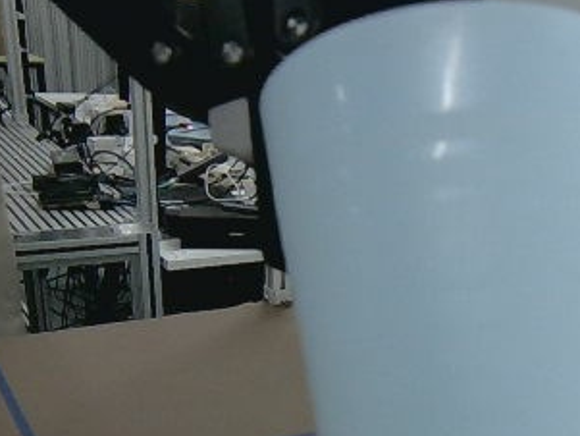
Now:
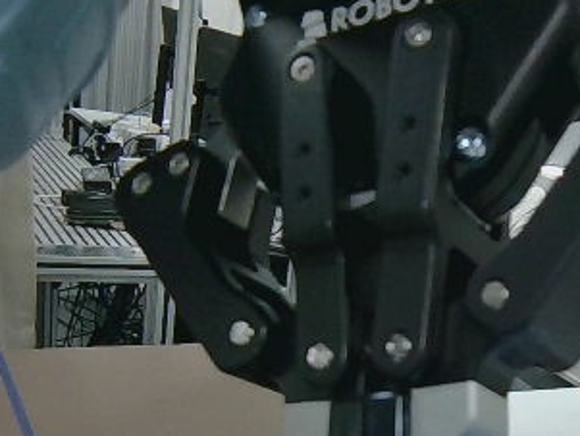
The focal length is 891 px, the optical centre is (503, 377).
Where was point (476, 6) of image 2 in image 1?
out of view
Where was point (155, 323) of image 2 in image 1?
[143, 299]
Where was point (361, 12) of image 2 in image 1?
out of view
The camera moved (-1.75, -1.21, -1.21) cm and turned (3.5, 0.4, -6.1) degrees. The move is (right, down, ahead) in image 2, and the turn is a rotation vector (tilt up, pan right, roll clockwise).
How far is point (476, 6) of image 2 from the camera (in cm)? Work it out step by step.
Match in image 1: out of view, so can't triangulate
Estimated depth ~ 17.5 cm
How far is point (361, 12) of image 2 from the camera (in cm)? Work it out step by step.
Match in image 1: out of view, so can't triangulate
Estimated depth ~ 18.7 cm
